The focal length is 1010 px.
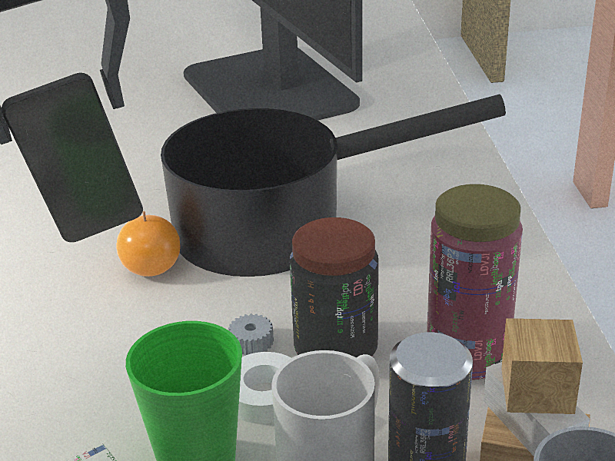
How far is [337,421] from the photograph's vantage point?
65.0 centimetres

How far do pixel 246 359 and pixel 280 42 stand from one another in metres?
0.54

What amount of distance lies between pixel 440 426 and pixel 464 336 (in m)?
0.16

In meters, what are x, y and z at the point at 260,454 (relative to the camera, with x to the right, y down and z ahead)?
(-0.035, 0.169, 0.765)

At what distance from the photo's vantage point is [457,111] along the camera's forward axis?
984mm

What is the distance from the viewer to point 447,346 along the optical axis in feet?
2.15

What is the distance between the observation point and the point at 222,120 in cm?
104.7

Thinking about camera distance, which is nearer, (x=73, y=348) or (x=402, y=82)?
(x=73, y=348)

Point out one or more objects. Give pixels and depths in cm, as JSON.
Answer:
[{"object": "mug", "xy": [325, 395], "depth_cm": 72.3}, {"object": "phone", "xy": [73, 156], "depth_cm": 76.6}]

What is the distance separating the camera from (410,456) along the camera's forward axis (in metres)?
0.67

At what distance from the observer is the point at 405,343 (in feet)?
2.16

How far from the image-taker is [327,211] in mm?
972

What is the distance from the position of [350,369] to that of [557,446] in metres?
0.15

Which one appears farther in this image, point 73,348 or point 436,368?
point 73,348

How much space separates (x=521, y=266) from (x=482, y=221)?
22.8cm

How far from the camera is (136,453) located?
770 millimetres

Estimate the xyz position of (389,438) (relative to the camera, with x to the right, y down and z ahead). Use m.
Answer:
(0.055, 0.140, 0.684)

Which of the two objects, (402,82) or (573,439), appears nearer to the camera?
(573,439)
